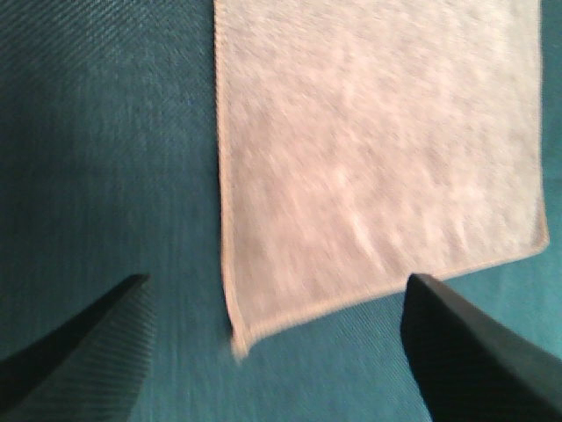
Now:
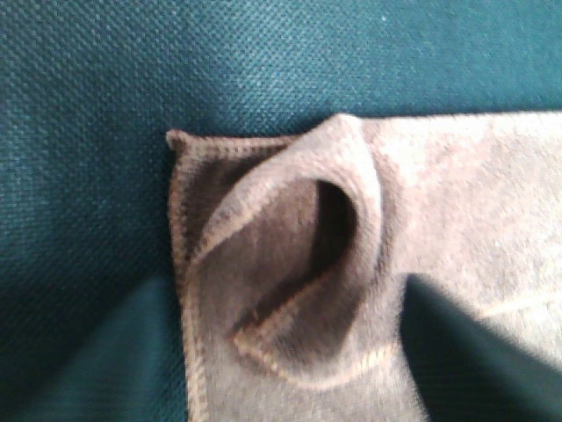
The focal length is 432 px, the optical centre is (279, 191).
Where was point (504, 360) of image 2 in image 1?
on the gripper
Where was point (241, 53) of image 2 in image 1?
out of view
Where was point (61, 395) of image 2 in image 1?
on the gripper
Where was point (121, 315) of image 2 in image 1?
on the gripper
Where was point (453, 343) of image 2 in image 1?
on the gripper
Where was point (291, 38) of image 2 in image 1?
out of view
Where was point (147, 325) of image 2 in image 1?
on the gripper
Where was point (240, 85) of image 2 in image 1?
out of view
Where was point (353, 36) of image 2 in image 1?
out of view
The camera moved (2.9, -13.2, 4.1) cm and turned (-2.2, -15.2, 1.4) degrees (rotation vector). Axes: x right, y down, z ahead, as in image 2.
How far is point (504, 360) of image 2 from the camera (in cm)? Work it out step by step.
In image 1: it moves with the camera, so can't triangulate
Depth by eye ≈ 7.7 cm
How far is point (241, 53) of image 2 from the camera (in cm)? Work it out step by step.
In image 1: out of view, so can't triangulate
Depth by eye ≈ 12.2 cm
